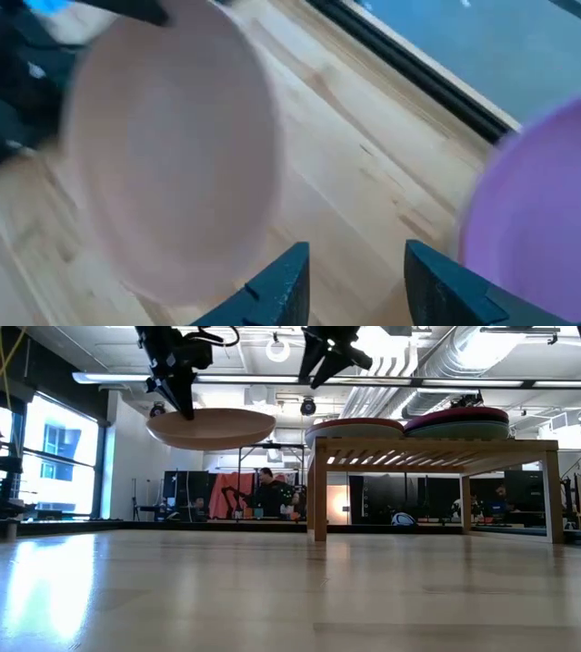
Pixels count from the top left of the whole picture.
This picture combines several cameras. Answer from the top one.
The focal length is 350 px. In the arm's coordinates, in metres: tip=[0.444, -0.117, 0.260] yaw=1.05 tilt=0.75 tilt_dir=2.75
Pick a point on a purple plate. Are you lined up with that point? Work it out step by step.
Purple plate: pixel (580, 186)
Going straight down, the gripper lands at: (366, 313)
Gap right in the picture: about 0.116 m
Gap up in the picture: about 0.051 m
Picture right, in the arm's axes = (cos(yaw), sin(yaw)) = (cos(1.05), sin(1.05)) = (0.498, 0.867)
Picture up, in the arm's axes = (-sin(yaw), cos(yaw)) = (-0.867, 0.498)
Move = gap right * picture right + gap up * picture up = 0.116 * (0.498, 0.867) + 0.051 * (-0.867, 0.498) = (0.014, 0.126) m
New position = tip + move = (0.444, -0.117) + (0.014, 0.126) = (0.458, 0.009) m
Distance to move = sqrt(0.014^2 + 0.126^2) = 0.127 m
Lined up (within 0.02 m)? 0.127 >= 0.02, so no
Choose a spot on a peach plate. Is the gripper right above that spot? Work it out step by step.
Peach plate: pixel (172, 142)
Going straight down, the gripper lands at: (366, 313)
Gap right in the picture: about -0.123 m
Gap up in the picture: about 0.098 m
Picture right, in the arm's axes = (cos(yaw), sin(yaw)) = (cos(1.05), sin(1.05)) = (0.498, 0.867)
Picture up, in the arm's axes = (-sin(yaw), cos(yaw)) = (-0.867, 0.498)
Move = gap right * picture right + gap up * picture up = -0.123 * (0.498, 0.867) + 0.098 * (-0.867, 0.498) = (-0.146, -0.058) m
New position = tip + move = (0.444, -0.117) + (-0.146, -0.058) = (0.298, -0.175) m
Distance to move = sqrt((-0.146)^2 + (-0.058)^2) = 0.157 m
Lined up (within 0.02 m)? 0.157 >= 0.02, so no
